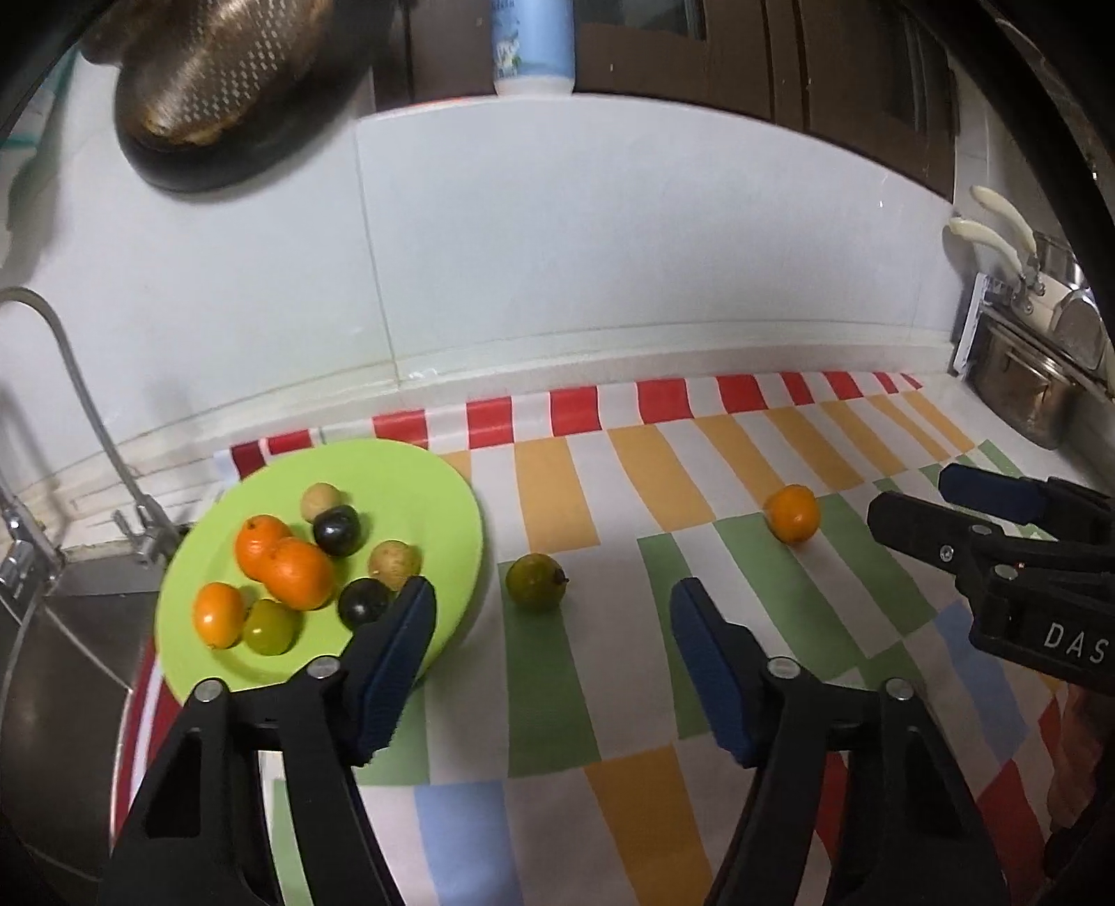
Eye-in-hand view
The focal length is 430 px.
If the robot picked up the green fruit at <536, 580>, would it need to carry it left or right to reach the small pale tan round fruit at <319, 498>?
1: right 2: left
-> 2: left
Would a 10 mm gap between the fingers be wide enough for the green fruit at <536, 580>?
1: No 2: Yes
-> 1: No
